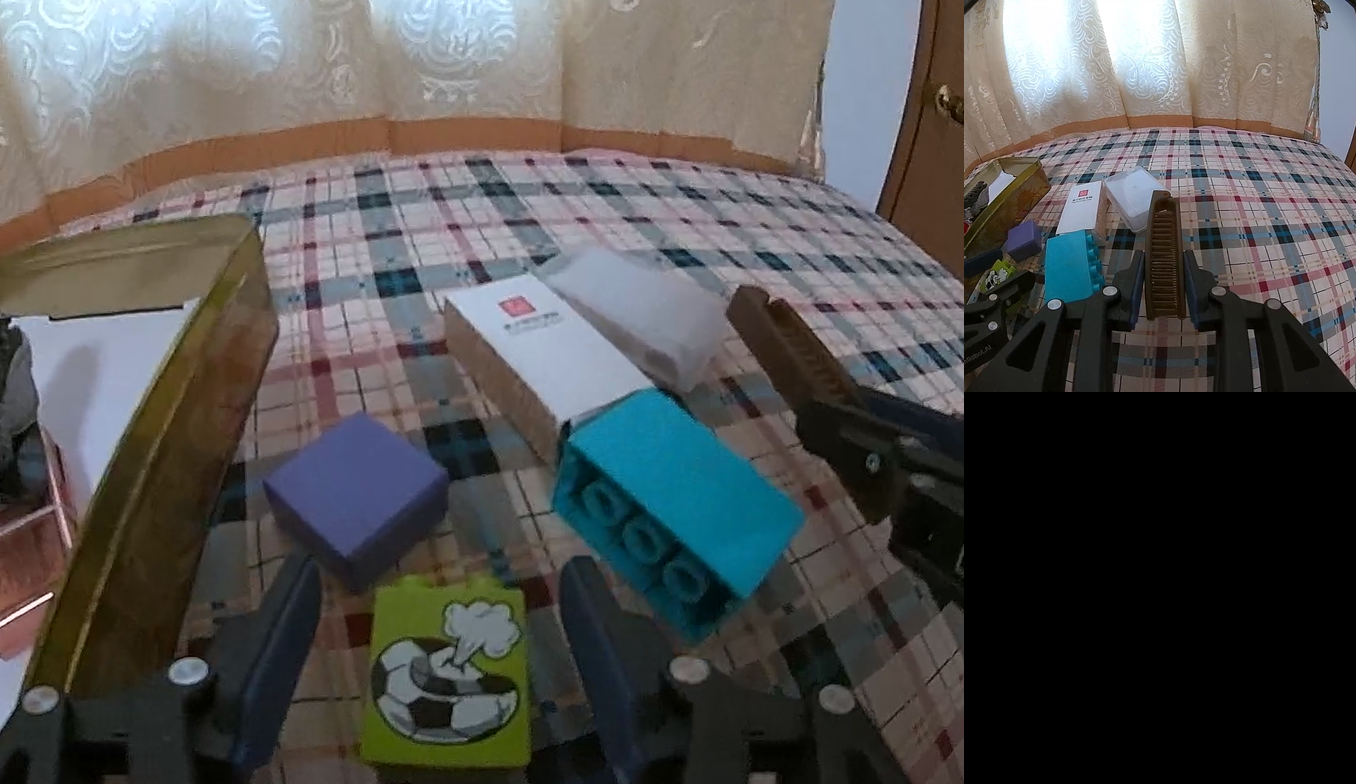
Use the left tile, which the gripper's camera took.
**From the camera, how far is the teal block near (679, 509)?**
12.3 cm

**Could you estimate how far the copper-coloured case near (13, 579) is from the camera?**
9.7 cm

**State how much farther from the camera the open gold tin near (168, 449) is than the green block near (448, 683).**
2.6 cm

